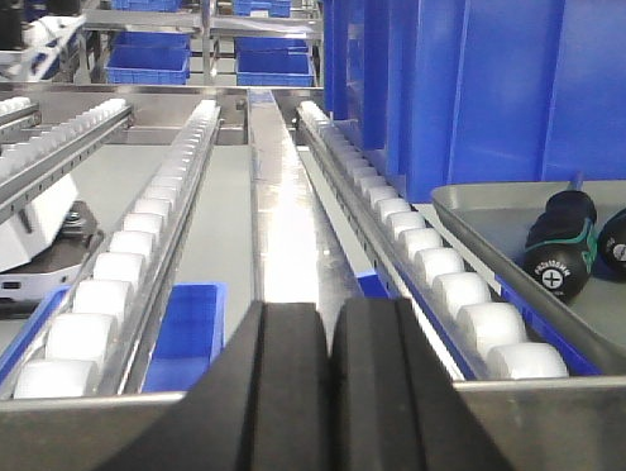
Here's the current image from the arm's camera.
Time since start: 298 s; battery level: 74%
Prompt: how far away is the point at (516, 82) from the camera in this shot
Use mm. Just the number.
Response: 403

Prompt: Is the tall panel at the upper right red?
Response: No, the tall panel at the upper right is blue.

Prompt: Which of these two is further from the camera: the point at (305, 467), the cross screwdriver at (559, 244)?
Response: cross screwdriver at (559, 244)

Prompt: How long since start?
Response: 298 s

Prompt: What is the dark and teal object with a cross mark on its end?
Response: It looks like a screwdriver, seen from the end of its handle.

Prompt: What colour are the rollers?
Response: The rollers are white.

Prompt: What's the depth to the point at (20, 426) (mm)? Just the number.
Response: 144

